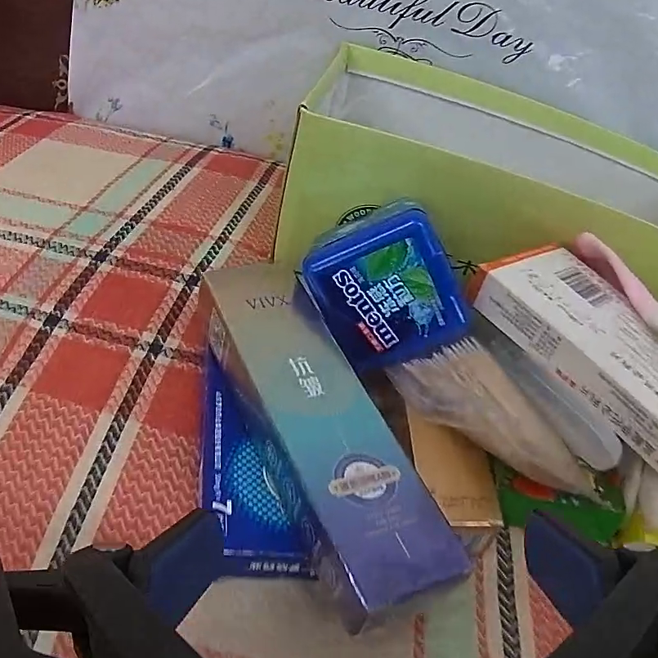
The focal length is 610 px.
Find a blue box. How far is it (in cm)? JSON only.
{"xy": [346, 485], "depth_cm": 18.0}
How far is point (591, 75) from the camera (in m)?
0.365
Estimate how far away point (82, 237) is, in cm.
28.6
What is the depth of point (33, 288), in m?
0.251
